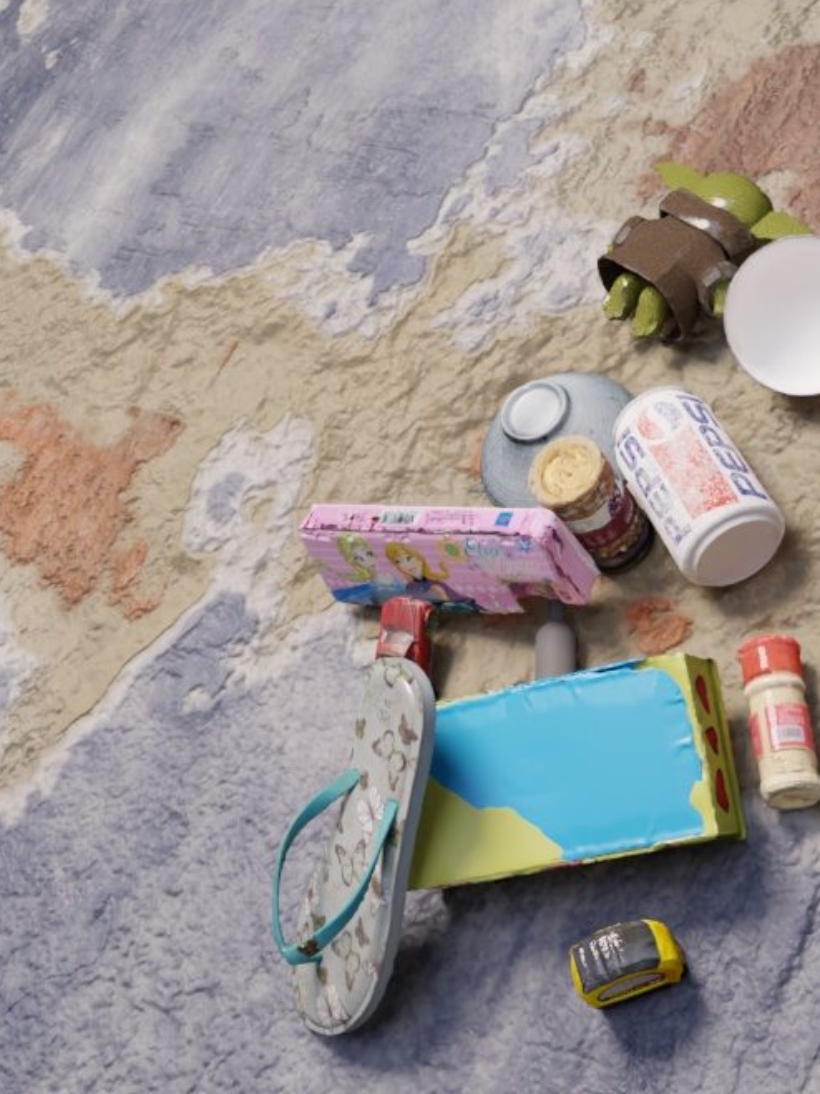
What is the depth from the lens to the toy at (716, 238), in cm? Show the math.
Opposite edges: (755, 184), (634, 335)
True size across the view ≈ 14.9 cm
Apparent size = √((755 − 634)² + (335 − 184)²) = 193 px
Focal length ≈ 1520 px
Depth = focal length × true size / apparent size = 1520 × 14.9 / 193 = 117.3 cm
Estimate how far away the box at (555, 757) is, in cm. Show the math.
Opposite edges: (423, 799), (732, 744)
True size across the view ≈ 20.1 cm
Apparent size = √((732 − 423)² + (799 − 744)²) = 314 px
Depth = focal length × true size / apparent size = 1520 × 20.1 / 314 = 97.3 cm
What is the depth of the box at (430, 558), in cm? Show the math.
Opposite edges: (308, 554), (593, 560)
True size across the view ≈ 20.4 cm
Apparent size = √((593 − 308)² + (560 − 554)²) = 285 px
Depth = focal length × true size / apparent size = 1520 × 20.4 / 285 = 108.8 cm
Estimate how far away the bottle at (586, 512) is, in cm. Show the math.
Opposite edges: (542, 446), (643, 556)
True size across the view ≈ 10.5 cm
Apparent size = √((643 − 542)² + (556 − 446)²) = 149 px
Depth = focal length × true size / apparent size = 1520 × 10.5 / 149 = 107.1 cm
